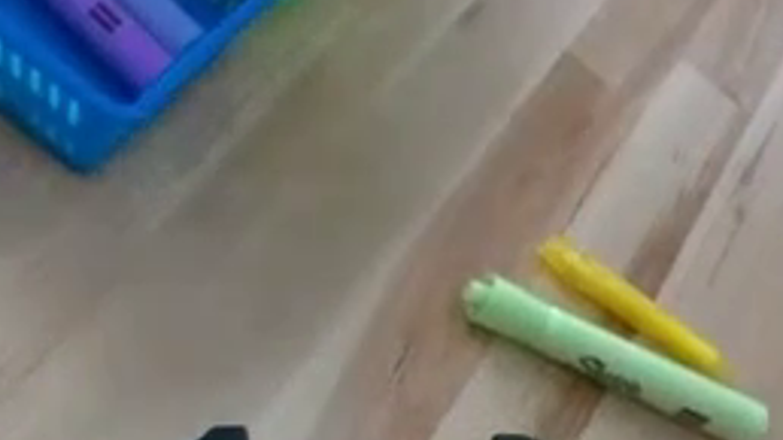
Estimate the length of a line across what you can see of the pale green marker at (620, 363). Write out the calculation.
Actual span ≈ 12.4 cm
Endpoints: (465, 289), (767, 433)
Span in the image = √((767 − 465)² + (433 − 289)²) = 335 px
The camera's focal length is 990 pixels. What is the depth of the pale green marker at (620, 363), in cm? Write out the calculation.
Depth = focal length × actual span ÷ span in the image = 990 × 12.4 ÷ 335 = 36.6 cm
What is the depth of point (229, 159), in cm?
34.4
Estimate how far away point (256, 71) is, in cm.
36.5
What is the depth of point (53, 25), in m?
0.334
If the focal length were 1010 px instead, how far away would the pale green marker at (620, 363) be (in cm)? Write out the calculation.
Depth = focal length × actual span ÷ span in the image = 1010 × 12.4 ÷ 335 = 37.4 cm
